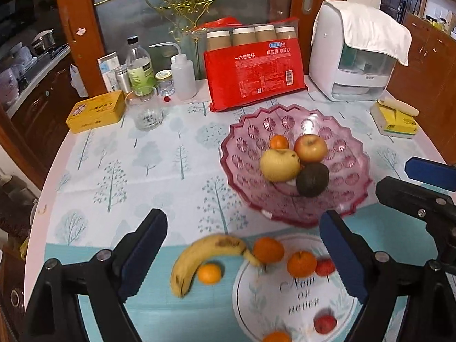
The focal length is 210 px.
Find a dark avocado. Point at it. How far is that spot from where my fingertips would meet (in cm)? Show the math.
Where the fingertips would meet: at (240, 210), depth ≈ 13.1 cm
Dark avocado: at (312, 179), depth ≈ 34.6 cm
Ahead = object depth - fingertip depth = 34.6 - 13.1 = 21.5 cm
Right of the fingertips ≈ 12.3 cm
Down from the fingertips ≈ 0.6 cm
Distance = sqrt(ahead^2 + right^2 + down^2) = sqrt(21.5^2 + 12.3^2 + 0.6^2) = 24.8 cm
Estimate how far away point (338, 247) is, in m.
0.085
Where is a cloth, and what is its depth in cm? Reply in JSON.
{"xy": [371, 29], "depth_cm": 39.4}
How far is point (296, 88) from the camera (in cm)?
57.3
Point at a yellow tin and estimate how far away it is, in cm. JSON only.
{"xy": [96, 111], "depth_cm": 48.0}
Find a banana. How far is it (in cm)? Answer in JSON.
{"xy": [201, 255], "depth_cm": 28.1}
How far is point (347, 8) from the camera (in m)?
0.376
